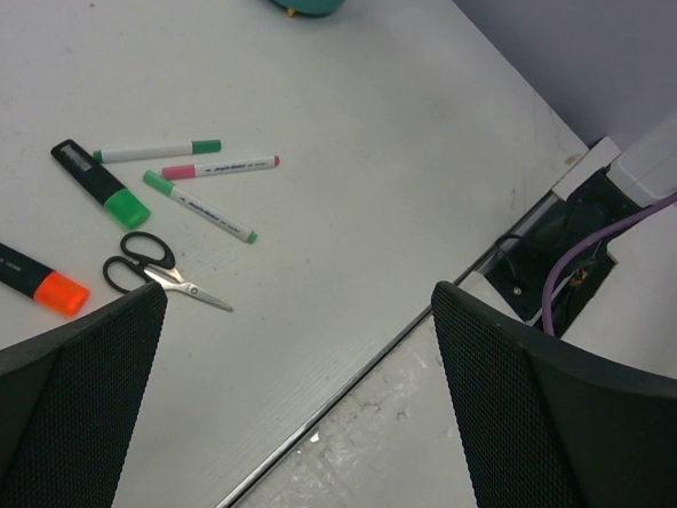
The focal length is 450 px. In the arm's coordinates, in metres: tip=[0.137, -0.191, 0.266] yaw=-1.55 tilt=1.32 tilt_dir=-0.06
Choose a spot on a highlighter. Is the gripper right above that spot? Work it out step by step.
Highlighter: pixel (45, 285)
Where the gripper would land: (208, 399)
Error right in the image ≈ -0.137 m
Error up in the image ≈ 0.077 m
Image right, in the arm's axes = (cos(yaw), sin(yaw)) = (cos(-1.55), sin(-1.55)) = (0.021, -1.000)
Image up, in the arm's axes = (-sin(yaw), cos(yaw)) = (1.000, 0.021)
Move = error right * image right + error up * image up = -0.137 * (0.021, -1.000) + 0.077 * (1.000, 0.021) = (0.074, 0.139) m
New position = tip + move = (0.137, -0.191) + (0.074, 0.139) = (0.211, -0.052) m
Length of the move = sqrt(0.074^2 + 0.139^2) = 0.157 m
Lined up (within 0.02 m)? 0.157 >= 0.02, so no
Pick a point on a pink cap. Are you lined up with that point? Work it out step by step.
Pink cap: pixel (185, 171)
Where the gripper would land: (208, 399)
Error right in the image ≈ -0.046 m
Error up in the image ≈ 0.209 m
Image right, in the arm's axes = (cos(yaw), sin(yaw)) = (cos(-1.55), sin(-1.55)) = (0.021, -1.000)
Image up, in the arm's axes = (-sin(yaw), cos(yaw)) = (1.000, 0.021)
Move = error right * image right + error up * image up = -0.046 * (0.021, -1.000) + 0.209 * (1.000, 0.021) = (0.208, 0.050) m
New position = tip + move = (0.137, -0.191) + (0.208, 0.050) = (0.345, -0.141) m
Length of the move = sqrt(0.208^2 + 0.050^2) = 0.214 m
Lined up (within 0.02 m)? 0.214 >= 0.02, so no
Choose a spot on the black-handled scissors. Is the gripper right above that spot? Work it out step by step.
Black-handled scissors: pixel (140, 262)
Where the gripper would land: (208, 399)
Error right in the image ≈ -0.072 m
Error up in the image ≈ 0.111 m
Image right, in the arm's axes = (cos(yaw), sin(yaw)) = (cos(-1.55), sin(-1.55)) = (0.021, -1.000)
Image up, in the arm's axes = (-sin(yaw), cos(yaw)) = (1.000, 0.021)
Move = error right * image right + error up * image up = -0.072 * (0.021, -1.000) + 0.111 * (1.000, 0.021) = (0.109, 0.074) m
New position = tip + move = (0.137, -0.191) + (0.109, 0.074) = (0.246, -0.117) m
Length of the move = sqrt(0.109^2 + 0.074^2) = 0.132 m
Lined up (within 0.02 m)? 0.132 >= 0.02, so no
